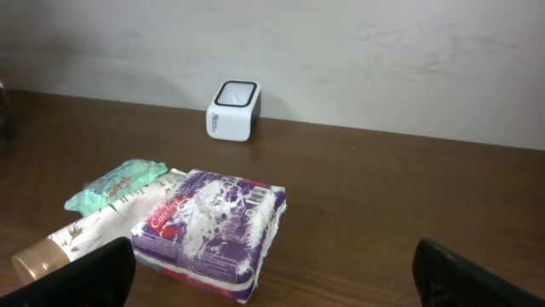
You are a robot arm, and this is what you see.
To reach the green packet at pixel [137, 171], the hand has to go left.
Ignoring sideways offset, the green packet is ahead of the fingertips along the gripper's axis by 25.3 centimetres.
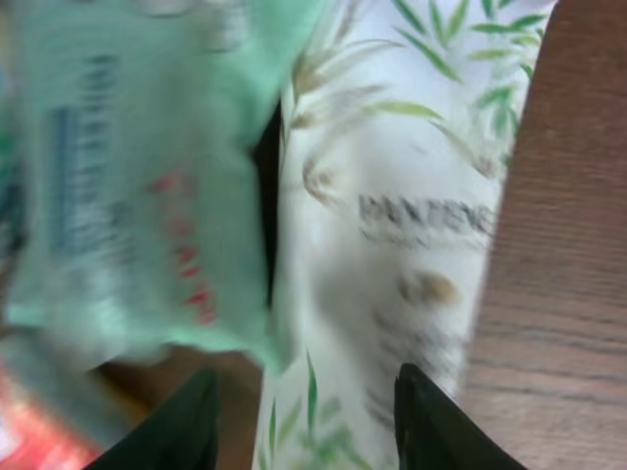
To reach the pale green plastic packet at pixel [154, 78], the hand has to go left.
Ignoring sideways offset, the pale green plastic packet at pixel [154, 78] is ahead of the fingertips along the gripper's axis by 1.9 centimetres.
